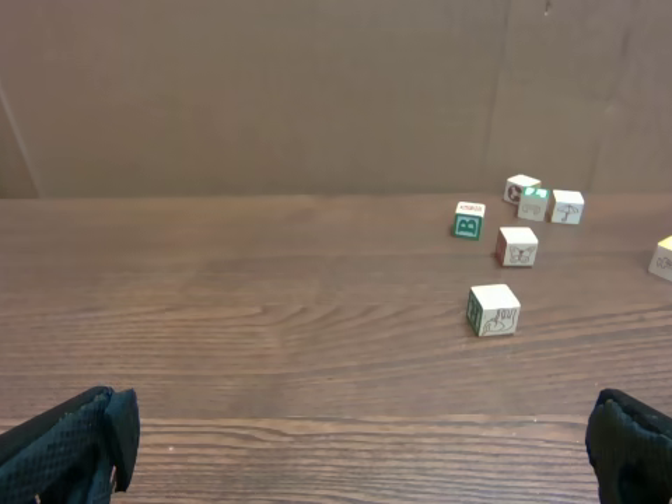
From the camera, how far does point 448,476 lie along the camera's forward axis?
25.7 cm

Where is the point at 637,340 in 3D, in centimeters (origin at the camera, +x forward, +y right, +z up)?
(34.6, 23.5, -6.9)

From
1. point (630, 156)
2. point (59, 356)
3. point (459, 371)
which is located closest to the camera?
point (459, 371)

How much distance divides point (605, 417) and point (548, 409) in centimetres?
24.4

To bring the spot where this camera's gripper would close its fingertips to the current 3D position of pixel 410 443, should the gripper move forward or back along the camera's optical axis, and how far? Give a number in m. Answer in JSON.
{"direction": "forward", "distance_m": 0.182}

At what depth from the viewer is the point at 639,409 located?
0.077 m

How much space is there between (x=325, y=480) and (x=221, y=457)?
65 mm

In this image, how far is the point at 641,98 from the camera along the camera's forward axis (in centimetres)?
55.0

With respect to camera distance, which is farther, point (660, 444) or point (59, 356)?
point (59, 356)

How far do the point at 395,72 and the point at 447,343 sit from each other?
35.3 centimetres

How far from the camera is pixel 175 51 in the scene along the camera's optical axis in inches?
21.96

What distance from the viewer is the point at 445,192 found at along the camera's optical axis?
62.7 cm

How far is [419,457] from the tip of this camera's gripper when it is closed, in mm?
200

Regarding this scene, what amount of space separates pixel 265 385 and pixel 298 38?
411 millimetres

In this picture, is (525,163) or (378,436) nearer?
(378,436)

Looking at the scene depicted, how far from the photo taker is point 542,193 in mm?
524

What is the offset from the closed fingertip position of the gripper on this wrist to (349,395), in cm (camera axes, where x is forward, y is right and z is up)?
(21.7, 0.8, -6.5)

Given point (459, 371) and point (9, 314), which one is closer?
point (459, 371)

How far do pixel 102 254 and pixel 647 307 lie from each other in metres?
0.535

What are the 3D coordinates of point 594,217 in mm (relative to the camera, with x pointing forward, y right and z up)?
(532, 308, 41)

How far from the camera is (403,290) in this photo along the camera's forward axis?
16.40 inches

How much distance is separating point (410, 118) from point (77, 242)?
0.426 m

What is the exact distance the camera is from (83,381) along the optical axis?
0.332m

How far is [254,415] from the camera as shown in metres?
0.301

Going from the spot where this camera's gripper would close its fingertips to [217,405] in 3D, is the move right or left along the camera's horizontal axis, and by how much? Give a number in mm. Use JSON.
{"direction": "left", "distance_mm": 81}

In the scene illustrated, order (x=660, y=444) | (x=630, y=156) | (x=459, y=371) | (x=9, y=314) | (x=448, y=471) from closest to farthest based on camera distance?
(x=660, y=444)
(x=448, y=471)
(x=459, y=371)
(x=9, y=314)
(x=630, y=156)

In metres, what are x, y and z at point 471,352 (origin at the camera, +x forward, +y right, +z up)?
(0.344, 0.103, -0.076)
